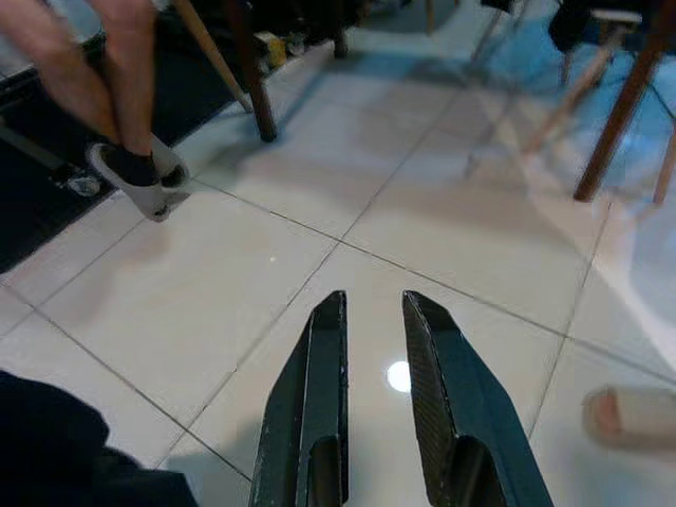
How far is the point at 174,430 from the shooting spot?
2.828 feet

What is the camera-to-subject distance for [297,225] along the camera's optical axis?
1167mm

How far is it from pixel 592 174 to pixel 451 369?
1.143 meters

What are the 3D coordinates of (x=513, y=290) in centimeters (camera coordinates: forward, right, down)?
(95.2, 38.6, 8.7)

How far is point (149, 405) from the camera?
899mm

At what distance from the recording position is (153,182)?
1.140m

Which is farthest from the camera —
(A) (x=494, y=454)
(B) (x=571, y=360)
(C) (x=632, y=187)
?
(C) (x=632, y=187)

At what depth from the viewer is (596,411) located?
2.526 feet

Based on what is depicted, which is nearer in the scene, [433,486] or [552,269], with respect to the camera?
[433,486]

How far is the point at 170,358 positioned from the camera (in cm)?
95.9

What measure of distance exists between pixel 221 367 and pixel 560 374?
0.680m

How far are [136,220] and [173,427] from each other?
645 millimetres

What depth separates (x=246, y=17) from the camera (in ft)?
3.753

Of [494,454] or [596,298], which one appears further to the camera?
[596,298]

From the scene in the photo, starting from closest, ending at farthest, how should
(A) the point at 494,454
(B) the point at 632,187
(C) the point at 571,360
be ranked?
1. (A) the point at 494,454
2. (C) the point at 571,360
3. (B) the point at 632,187

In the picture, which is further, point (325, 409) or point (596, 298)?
point (596, 298)

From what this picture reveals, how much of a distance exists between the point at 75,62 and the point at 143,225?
1.706 feet

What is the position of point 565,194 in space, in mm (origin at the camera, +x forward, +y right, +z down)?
(1122, 589, -146)

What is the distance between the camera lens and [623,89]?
0.884 meters

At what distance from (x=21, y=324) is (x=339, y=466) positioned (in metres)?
1.278

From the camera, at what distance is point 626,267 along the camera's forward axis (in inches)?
37.68

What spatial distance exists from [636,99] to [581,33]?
7.90 inches

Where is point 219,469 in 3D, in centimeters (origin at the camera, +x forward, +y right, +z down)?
(80.7, -21.9, 40.3)
